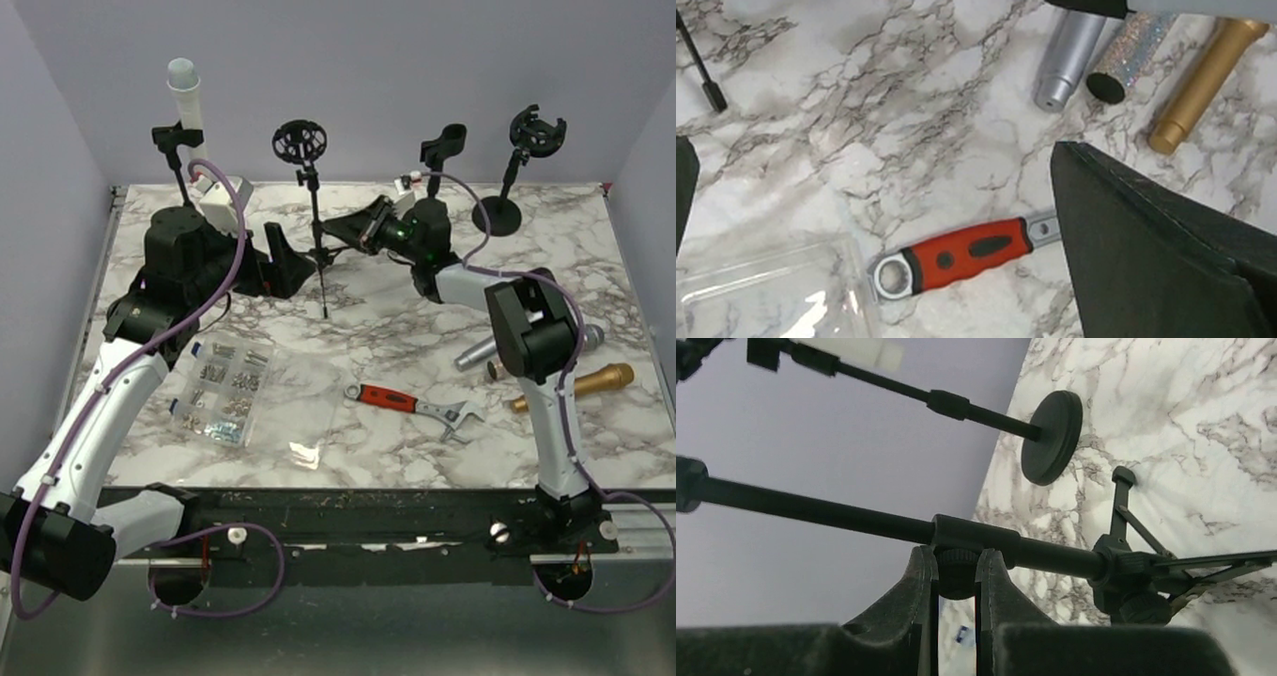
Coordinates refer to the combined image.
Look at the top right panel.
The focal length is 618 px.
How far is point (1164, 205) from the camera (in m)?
0.101
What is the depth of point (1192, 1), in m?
0.332
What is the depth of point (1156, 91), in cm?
60.8
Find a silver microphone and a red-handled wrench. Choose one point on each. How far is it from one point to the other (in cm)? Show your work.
Silver microphone: pixel (1078, 59), depth ≈ 54.4 cm
Red-handled wrench: pixel (972, 255), depth ≈ 45.5 cm
Offset across the image ≈ 18.1 cm
Depth offset = 54.4 - 45.5 = 8.9 cm
Total distance = √(offset across the image² + depth offset²) = √(18.1² + 8.9²) = 20.2 cm
